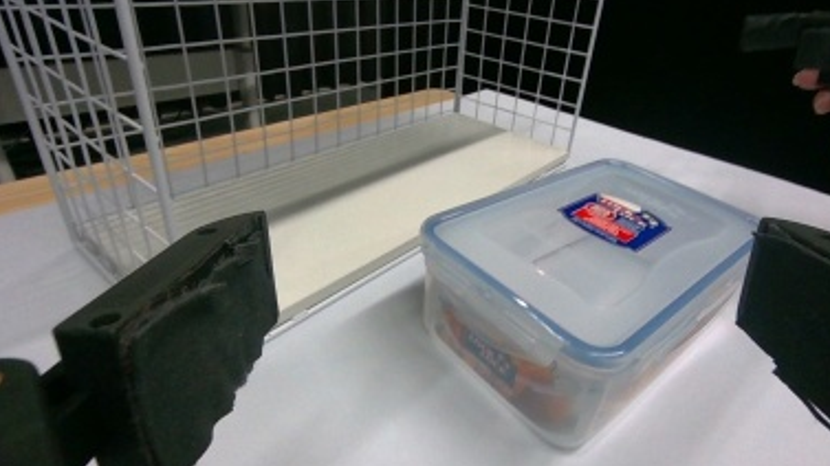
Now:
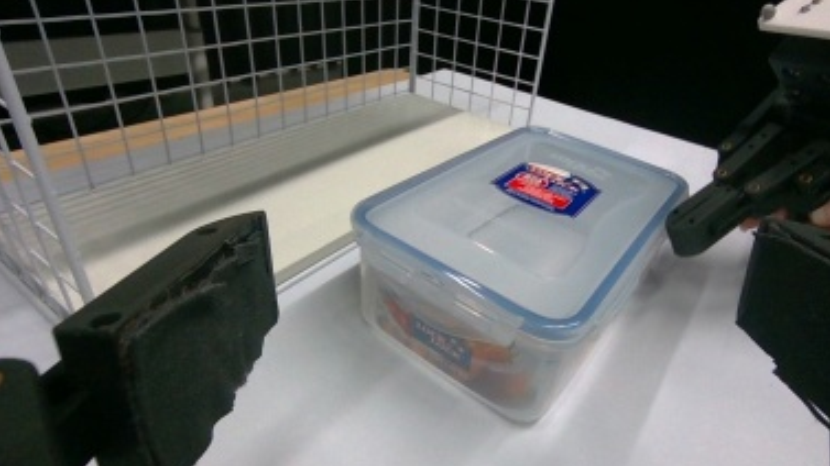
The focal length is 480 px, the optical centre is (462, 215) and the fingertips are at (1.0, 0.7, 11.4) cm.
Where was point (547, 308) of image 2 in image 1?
[591, 335]
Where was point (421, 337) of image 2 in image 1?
[473, 349]
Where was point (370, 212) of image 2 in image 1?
[438, 227]
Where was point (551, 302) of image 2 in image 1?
[597, 330]
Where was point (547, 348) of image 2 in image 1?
[588, 374]
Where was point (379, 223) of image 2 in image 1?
[445, 237]
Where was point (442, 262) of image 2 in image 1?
[497, 280]
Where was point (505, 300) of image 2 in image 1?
[551, 322]
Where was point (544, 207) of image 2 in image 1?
[607, 239]
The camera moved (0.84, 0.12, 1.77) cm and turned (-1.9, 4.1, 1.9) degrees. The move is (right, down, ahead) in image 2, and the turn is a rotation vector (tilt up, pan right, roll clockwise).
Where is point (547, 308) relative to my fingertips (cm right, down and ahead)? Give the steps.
Same point in image 1: (591, 335)
Lens distortion: small, but the parallax is too slight for a reliable depth
Depth by eye ~ 19.2 cm
Right of the camera = (x - centre x) * depth / focal length = (547 - 462) * 19.2 / 480 = 3.4 cm
Down from the camera = (y - centre y) * depth / focal length = (308 - 215) * 19.2 / 480 = 3.7 cm
From the fingertips = (right, down, depth) - fingertips = (3.4, 3.7, 19.2) - (1.0, 0.7, 11.4) = (2.4, 3.0, 7.8) cm
Between the fingers? no
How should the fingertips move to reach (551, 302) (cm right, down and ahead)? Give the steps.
Same point in image 1: (597, 330)
Lens distortion: small
Without the rotation = (597, 330) rotated by (1.9, -4.1, -1.9) degrees = (563, 308)
Parallax in x = 563 - 551 = 12 px
Pixels from centre = 563 - 462 = 101 px
Depth = (focal length * move right - pixels from centre * move ahead) / parallax = (480 * 0.84 - 101 * 1.77) / 12 = (403.2 - 178.77) / 12 = 224.43 / 12 = 18.7 cm
Right of the camera = (x - centre x) * depth / focal length = (551 - 462) * 18.7 / 480 = 3.5 cm
Down from the camera = (y - centre y) * depth / focal length = (302 - 215) * 18.7 / 480 = 3.4 cm
From the fingertips = (right, down, depth) - fingertips = (3.5, 3.4, 18.7) - (1.0, 0.7, 11.4) = (2.5, 2.7, 7.3) cm
Between the fingers? no
